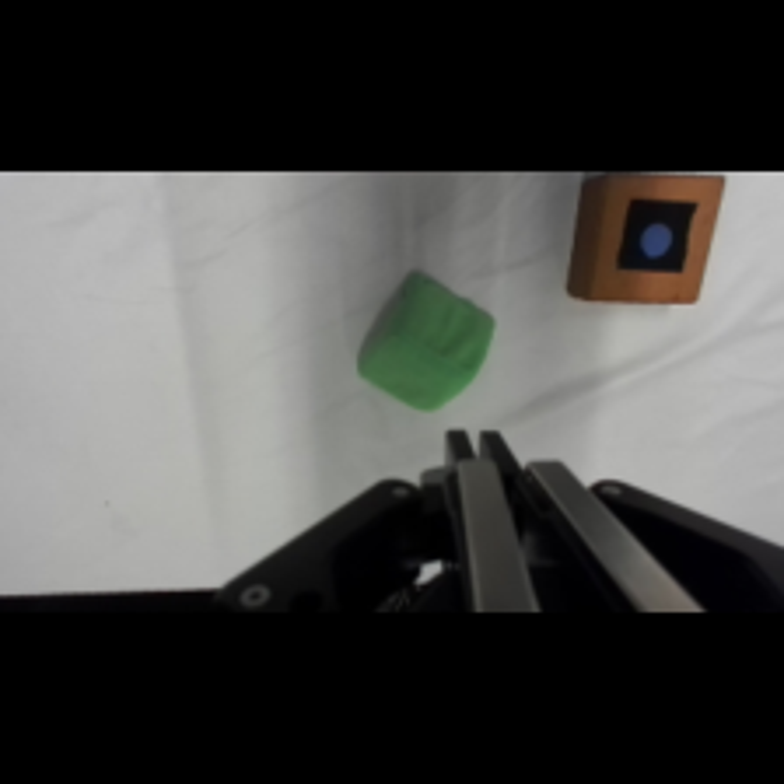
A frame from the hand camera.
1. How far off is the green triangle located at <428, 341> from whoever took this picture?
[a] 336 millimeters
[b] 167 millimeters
a
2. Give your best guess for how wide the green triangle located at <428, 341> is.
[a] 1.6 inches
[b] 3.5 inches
b
